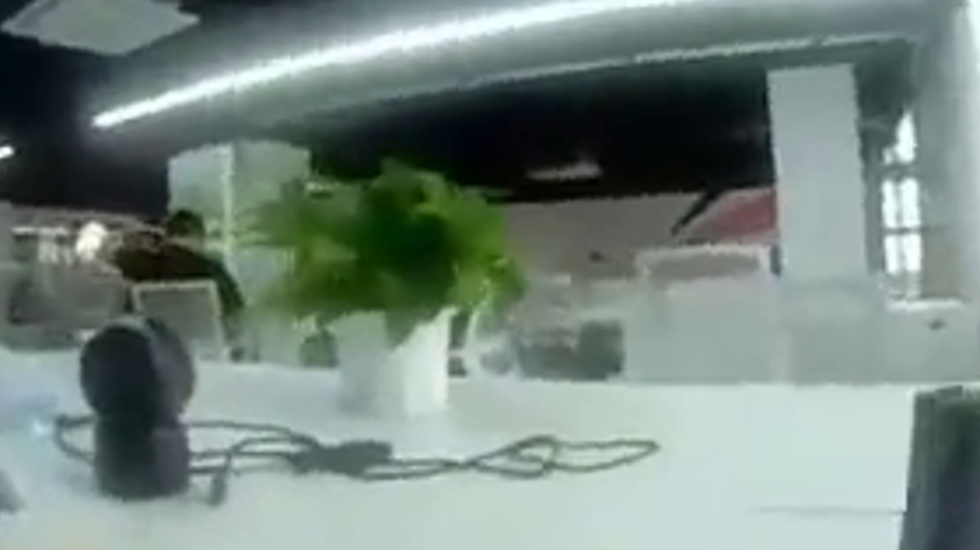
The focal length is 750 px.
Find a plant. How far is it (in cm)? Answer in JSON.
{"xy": [407, 246], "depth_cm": 89.3}
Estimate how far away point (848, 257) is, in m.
4.721
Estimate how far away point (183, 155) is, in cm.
545.7
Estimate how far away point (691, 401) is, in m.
0.994
